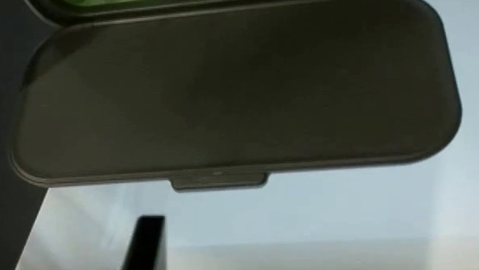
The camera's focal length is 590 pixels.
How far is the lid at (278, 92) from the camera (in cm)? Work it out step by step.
True size ≈ 22.8 cm
Endpoints: (18, 121), (452, 74)
Apparent size = √((452 - 18)² + (121 - 74)²) = 437 px
Depth = focal length · true size / apparent size = 590 · 22.8 / 437 = 30.8 cm
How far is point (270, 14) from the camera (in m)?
0.332
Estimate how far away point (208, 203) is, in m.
0.782
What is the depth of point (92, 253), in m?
0.880
